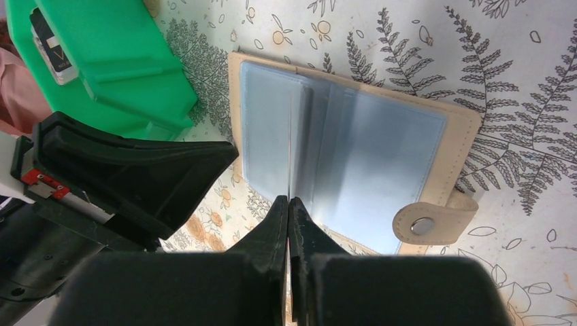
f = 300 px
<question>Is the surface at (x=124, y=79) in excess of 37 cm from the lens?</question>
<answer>no</answer>
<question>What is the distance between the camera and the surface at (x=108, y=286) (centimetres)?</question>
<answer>approx. 3.1 cm</answer>
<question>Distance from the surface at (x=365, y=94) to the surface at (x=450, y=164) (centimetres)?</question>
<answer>approx. 5.5 cm</answer>
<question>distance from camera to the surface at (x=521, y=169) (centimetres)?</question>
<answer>approx. 12.6 cm</answer>
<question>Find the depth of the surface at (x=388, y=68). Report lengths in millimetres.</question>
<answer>approx. 146 mm</answer>
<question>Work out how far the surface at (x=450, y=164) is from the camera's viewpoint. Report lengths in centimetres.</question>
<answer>approx. 14.1 cm</answer>
